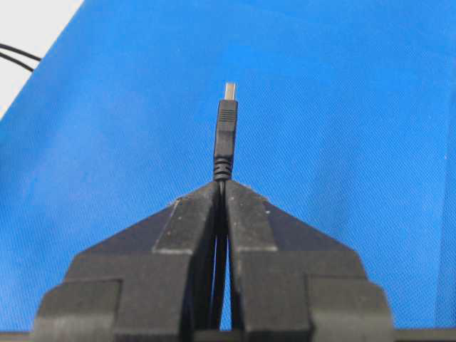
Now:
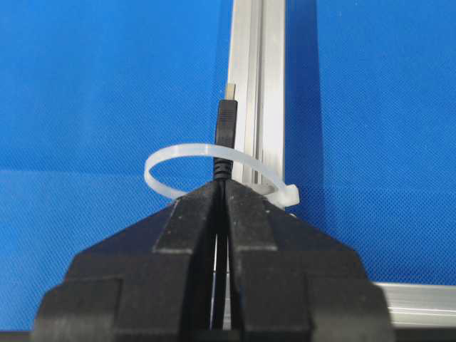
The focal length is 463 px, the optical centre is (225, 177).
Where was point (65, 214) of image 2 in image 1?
out of view
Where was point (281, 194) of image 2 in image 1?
out of view
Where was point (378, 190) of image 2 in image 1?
out of view
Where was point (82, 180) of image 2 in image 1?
out of view
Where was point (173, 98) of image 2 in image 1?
out of view
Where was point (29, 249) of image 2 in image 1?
out of view
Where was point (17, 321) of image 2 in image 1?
out of view
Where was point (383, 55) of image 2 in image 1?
out of view
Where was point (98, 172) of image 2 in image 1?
out of view
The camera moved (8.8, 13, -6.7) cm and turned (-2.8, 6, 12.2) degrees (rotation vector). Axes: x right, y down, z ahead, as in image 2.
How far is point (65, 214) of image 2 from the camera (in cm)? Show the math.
Same point in image 1: out of view, so can't triangulate
Depth ≈ 23.4 cm
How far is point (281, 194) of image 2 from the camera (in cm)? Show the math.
Same point in image 1: out of view, so can't triangulate
Depth ≈ 19.4 cm
